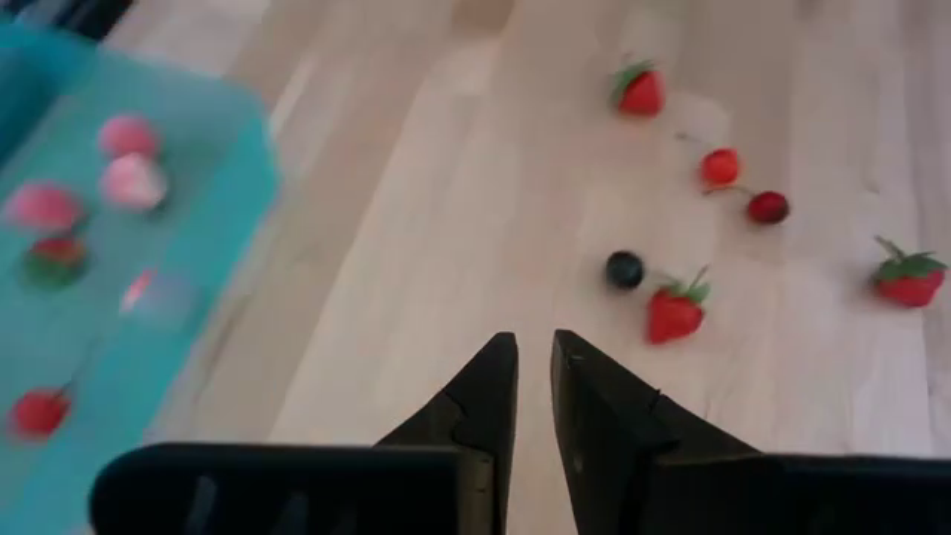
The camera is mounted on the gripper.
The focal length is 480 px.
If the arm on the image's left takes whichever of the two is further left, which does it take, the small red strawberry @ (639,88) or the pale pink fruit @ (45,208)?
The pale pink fruit.
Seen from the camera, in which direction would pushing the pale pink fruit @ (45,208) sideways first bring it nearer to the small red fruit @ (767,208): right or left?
Right.
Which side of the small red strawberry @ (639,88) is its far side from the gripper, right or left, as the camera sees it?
Right.
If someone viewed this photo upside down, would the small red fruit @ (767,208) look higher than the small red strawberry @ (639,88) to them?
Yes.
